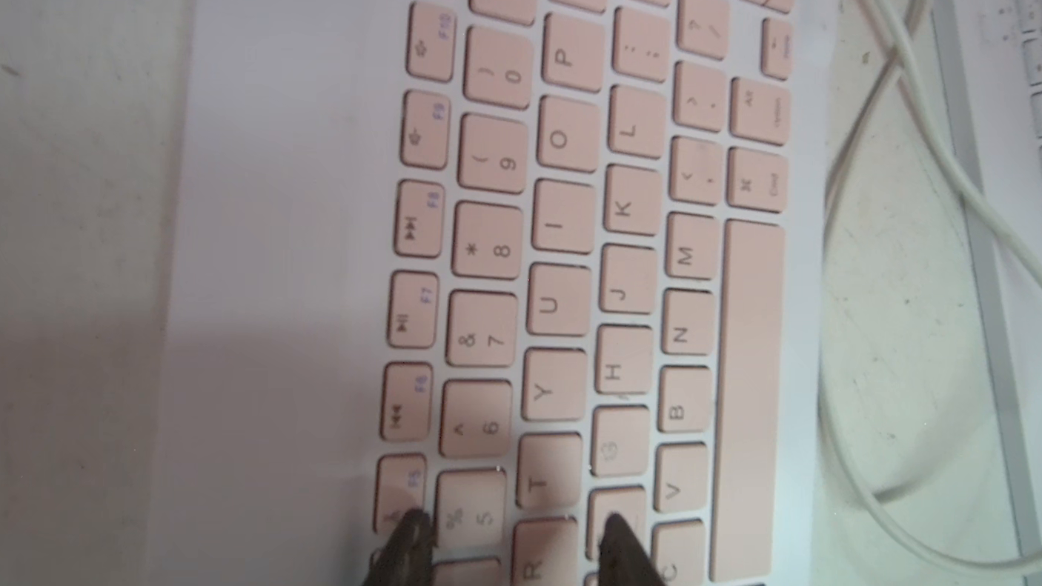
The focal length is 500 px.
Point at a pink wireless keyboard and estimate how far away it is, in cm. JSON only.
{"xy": [571, 146], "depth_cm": 10.2}
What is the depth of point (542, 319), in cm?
9.9
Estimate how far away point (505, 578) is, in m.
0.094
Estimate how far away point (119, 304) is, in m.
0.079
